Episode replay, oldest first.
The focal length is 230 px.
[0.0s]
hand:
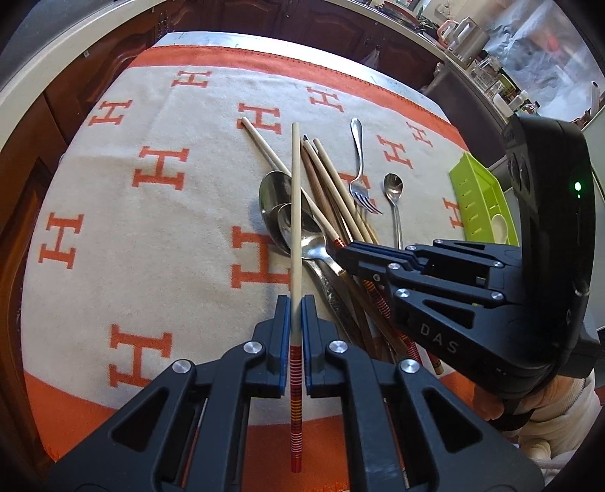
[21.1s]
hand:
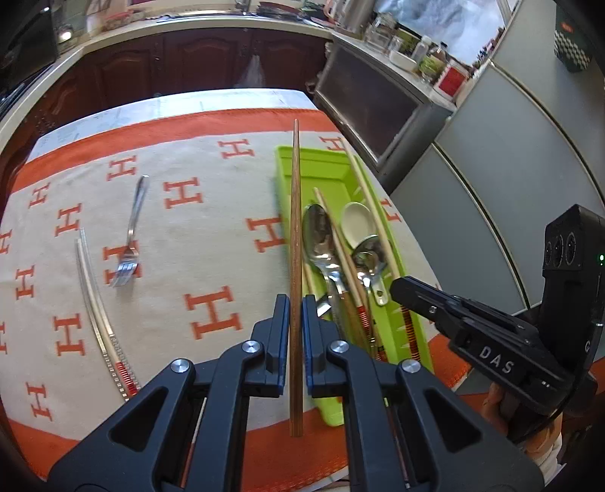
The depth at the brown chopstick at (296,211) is fifteen centimetres.
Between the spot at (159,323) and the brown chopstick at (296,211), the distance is eighteen centimetres.
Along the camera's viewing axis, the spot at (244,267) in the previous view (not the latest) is seventeen centimetres out.
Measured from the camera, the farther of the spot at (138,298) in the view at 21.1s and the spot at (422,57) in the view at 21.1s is the spot at (422,57) in the view at 21.1s.
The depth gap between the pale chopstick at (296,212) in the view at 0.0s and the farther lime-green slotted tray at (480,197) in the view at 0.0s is ten centimetres.
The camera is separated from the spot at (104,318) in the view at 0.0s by twelve centimetres.
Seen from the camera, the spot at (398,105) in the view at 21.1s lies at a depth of sixty-seven centimetres.
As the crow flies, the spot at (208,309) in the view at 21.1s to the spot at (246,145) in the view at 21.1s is twenty-six centimetres.
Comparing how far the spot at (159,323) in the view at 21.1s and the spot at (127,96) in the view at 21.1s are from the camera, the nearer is the spot at (159,323) in the view at 21.1s.
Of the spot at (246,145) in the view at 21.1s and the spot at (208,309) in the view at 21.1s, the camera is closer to the spot at (208,309) in the view at 21.1s.
